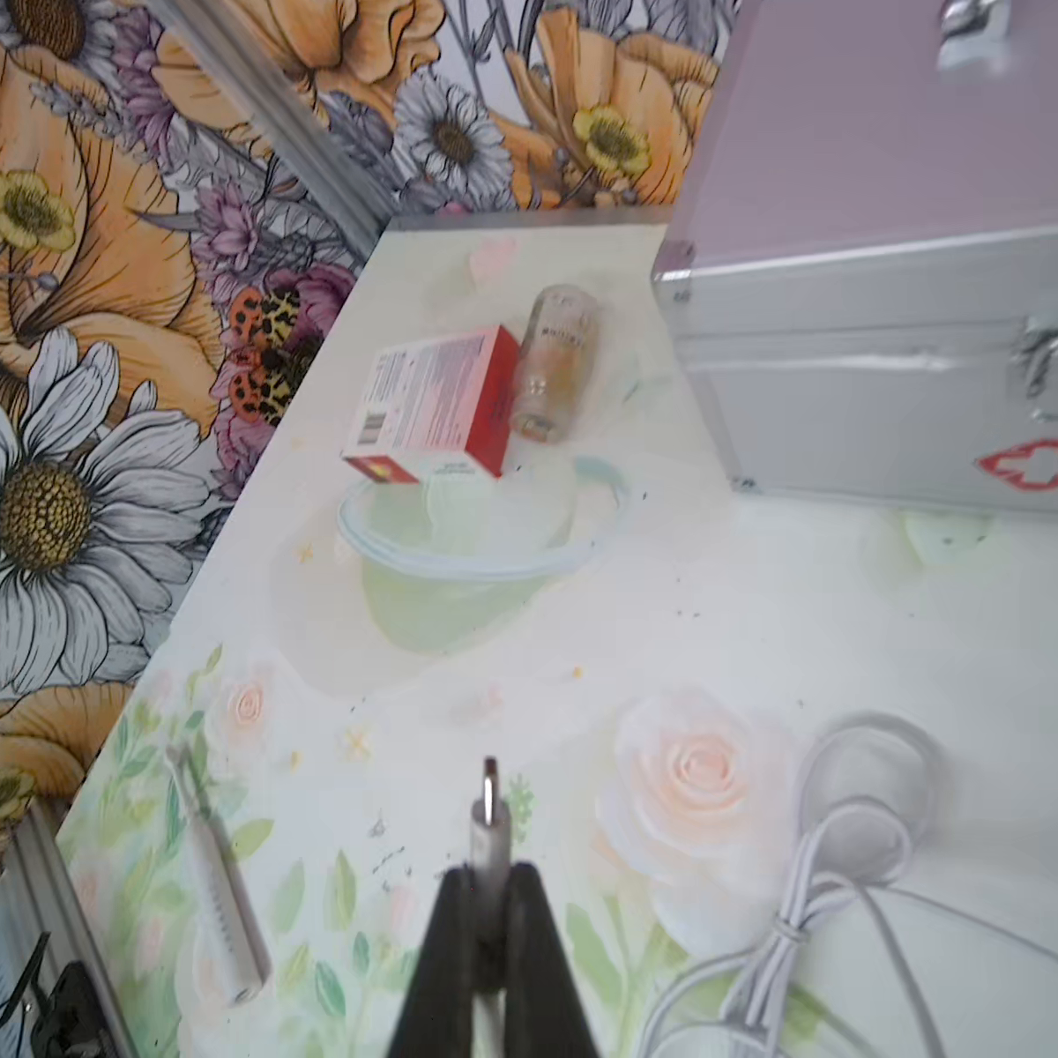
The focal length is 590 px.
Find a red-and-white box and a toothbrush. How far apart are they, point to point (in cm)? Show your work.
Red-and-white box: pixel (429, 424), depth ≈ 45.0 cm
Toothbrush: pixel (218, 905), depth ≈ 43.9 cm
Offset across the image ≈ 36.9 cm
Depth offset = 45.0 - 43.9 = 1.1 cm
Distance = √(offset across the image² + depth offset²) = √(36.9² + 1.1²) = 36.9 cm
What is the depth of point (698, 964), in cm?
28.1
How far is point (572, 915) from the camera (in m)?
0.32
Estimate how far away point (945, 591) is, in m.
0.28
